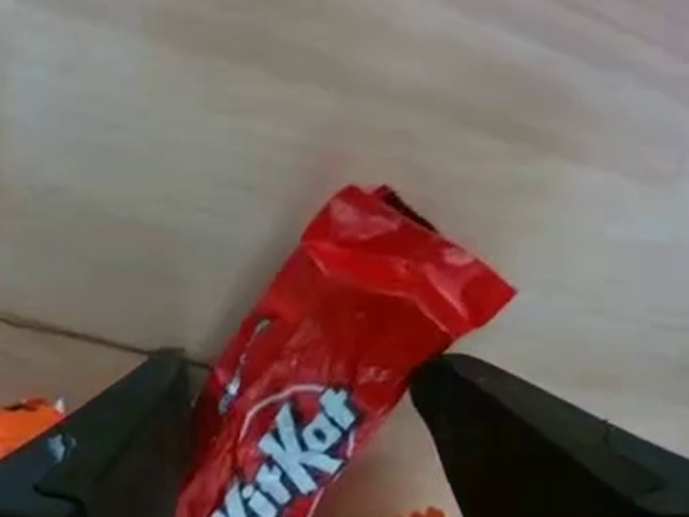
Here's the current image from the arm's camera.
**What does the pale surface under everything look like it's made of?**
It looks like light-coloured wood with a visible grain.

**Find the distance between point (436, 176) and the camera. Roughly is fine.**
Estimated at 99 mm.

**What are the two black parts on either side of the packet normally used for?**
Gripping and picking up objects

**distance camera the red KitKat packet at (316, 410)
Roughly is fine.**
Maybe 96 mm.

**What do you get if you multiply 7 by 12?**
Multiplying 7 by 12 gives 84.

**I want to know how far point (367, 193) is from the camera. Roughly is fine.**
I'd say 94 mm.

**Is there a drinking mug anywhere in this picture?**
No, there is no mug in view.

